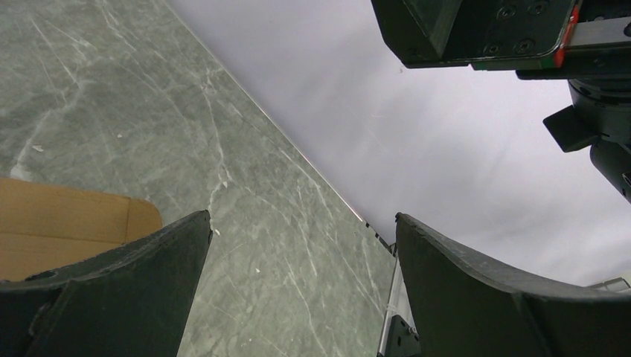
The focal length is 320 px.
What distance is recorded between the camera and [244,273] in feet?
1.225

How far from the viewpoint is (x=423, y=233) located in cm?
11.3

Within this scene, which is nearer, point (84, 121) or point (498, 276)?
point (498, 276)

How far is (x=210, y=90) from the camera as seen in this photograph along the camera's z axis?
516 mm

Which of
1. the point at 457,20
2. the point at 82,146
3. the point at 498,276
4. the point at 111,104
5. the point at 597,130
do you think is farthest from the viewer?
the point at 111,104

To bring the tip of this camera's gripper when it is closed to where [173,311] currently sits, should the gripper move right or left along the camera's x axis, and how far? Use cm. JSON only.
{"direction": "left", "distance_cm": 4.3}

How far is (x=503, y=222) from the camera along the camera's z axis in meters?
0.594

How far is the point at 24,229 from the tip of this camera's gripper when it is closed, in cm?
25.0

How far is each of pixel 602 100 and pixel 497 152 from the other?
1.388 feet

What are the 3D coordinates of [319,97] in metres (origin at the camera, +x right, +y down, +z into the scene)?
(0.009, -0.154, 0.599)

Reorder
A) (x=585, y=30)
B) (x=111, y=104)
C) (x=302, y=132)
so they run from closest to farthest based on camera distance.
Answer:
(x=585, y=30) → (x=111, y=104) → (x=302, y=132)

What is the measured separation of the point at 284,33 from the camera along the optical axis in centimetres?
56.9

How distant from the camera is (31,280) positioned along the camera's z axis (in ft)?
0.240

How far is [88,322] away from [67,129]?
0.332m

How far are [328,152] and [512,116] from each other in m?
0.321

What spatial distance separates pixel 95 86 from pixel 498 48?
0.416 meters

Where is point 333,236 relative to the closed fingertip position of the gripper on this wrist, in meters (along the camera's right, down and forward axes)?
(0.037, 0.074, 0.381)

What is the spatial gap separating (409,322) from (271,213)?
0.996ft

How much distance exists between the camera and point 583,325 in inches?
1.91

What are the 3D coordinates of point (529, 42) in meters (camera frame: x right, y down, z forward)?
(0.074, -0.047, 0.109)

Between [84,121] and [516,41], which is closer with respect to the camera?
[516,41]

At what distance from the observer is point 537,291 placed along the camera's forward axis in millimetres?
62

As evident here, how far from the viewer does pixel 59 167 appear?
0.297m

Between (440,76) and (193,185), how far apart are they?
0.414 meters

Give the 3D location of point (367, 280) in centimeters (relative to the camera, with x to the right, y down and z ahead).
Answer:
(8.8, 16.4, 52.8)

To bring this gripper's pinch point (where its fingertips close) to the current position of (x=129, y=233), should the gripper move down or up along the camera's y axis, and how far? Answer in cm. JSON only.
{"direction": "down", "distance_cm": 3.4}
